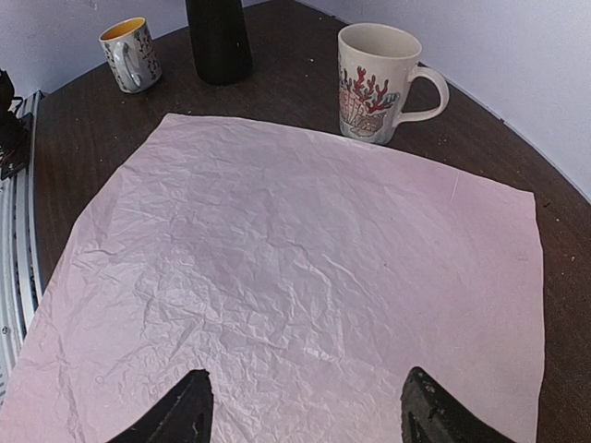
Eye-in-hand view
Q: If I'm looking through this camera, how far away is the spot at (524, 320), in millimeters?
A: 262
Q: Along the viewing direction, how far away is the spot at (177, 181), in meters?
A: 0.361
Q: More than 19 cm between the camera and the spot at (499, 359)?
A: Yep.
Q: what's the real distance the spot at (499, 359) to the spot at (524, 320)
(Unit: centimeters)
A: 5.6
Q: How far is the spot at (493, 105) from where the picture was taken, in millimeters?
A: 458
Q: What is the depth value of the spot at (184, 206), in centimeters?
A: 34.1
